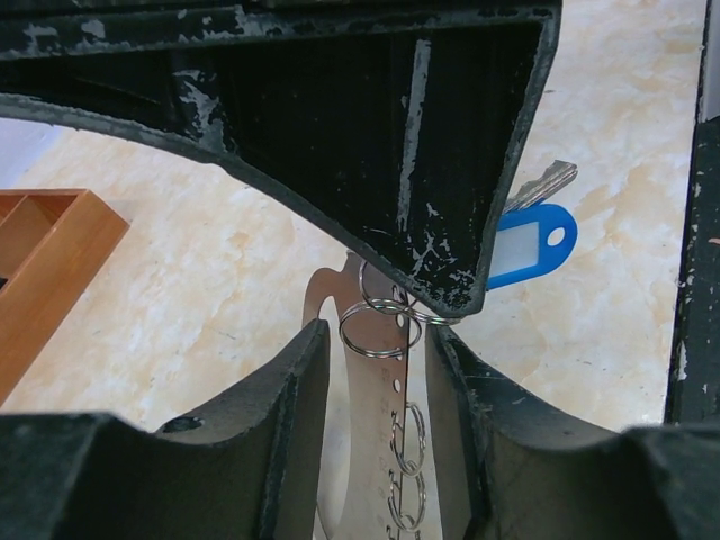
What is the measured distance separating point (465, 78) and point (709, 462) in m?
0.081

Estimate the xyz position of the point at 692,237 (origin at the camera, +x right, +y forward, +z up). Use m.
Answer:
(0.156, 0.221, 0.015)

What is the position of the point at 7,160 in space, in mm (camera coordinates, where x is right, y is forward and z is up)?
(-449, 629, 140)

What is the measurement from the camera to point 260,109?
94mm

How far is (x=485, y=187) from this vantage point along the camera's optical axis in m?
0.109

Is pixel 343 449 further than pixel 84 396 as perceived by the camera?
No

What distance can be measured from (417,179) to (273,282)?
8.79 inches

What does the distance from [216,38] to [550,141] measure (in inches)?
10.48

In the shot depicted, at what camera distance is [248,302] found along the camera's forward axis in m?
0.318

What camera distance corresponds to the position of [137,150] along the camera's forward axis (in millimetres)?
526

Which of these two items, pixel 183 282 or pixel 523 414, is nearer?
pixel 523 414

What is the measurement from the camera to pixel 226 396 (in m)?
0.090

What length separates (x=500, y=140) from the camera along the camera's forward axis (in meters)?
0.100

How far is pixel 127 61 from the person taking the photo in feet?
0.268

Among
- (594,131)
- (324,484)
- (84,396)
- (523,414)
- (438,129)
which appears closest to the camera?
(523,414)

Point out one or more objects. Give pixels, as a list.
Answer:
- keyring [422, 439]

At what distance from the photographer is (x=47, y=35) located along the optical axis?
0.225 feet

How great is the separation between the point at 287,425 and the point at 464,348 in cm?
5.6
